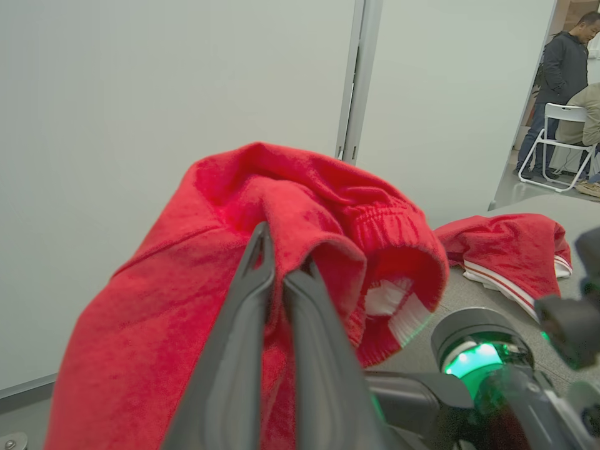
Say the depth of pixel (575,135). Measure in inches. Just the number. 100.4
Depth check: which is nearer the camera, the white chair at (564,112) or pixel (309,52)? pixel (309,52)
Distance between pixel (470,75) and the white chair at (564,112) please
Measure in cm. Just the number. 213.2
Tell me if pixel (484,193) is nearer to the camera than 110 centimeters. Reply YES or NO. NO.
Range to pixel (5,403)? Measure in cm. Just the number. 54.0
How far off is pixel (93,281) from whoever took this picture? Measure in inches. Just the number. 21.0
